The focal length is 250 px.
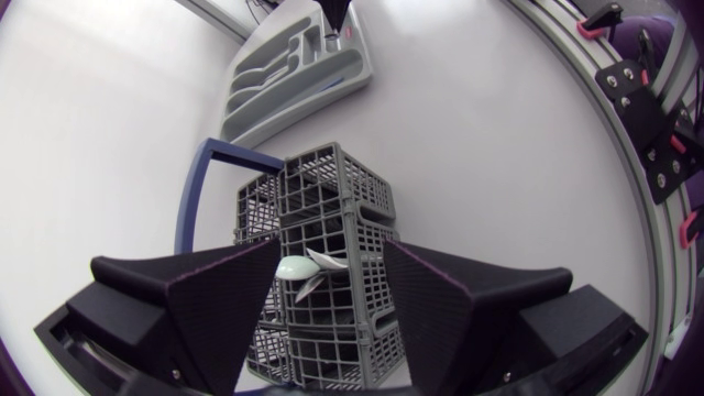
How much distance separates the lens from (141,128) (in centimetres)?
56.7

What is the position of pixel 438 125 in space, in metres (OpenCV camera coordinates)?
(0.121, -0.067, 0.292)

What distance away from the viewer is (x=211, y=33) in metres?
0.962

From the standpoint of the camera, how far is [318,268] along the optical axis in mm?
184

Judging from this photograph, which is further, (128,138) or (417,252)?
(128,138)

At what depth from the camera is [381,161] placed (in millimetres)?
324

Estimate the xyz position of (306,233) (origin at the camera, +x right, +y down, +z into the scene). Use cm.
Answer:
(-3.0, 4.6, 20.5)

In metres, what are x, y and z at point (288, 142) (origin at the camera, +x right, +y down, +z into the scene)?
(-0.095, -0.066, 0.439)

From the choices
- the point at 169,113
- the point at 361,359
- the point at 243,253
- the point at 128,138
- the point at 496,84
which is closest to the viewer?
the point at 243,253

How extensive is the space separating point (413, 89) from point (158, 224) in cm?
68.7

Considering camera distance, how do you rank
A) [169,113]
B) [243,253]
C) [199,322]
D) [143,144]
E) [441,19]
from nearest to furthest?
[199,322], [243,253], [441,19], [143,144], [169,113]

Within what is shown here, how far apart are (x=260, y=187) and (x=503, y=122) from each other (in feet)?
0.944

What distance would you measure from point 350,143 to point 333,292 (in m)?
0.232

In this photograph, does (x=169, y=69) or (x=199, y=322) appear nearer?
(x=199, y=322)

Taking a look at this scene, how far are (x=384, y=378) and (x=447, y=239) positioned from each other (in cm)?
15.8

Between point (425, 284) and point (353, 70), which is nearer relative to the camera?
point (425, 284)

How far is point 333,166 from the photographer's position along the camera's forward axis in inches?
8.46

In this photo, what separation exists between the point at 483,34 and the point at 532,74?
0.102 m

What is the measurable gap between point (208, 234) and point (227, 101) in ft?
1.047

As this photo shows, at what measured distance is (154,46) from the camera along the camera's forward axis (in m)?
0.651

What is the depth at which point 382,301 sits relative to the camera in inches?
7.75

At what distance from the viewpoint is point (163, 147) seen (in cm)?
62.6

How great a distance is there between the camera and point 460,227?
245mm
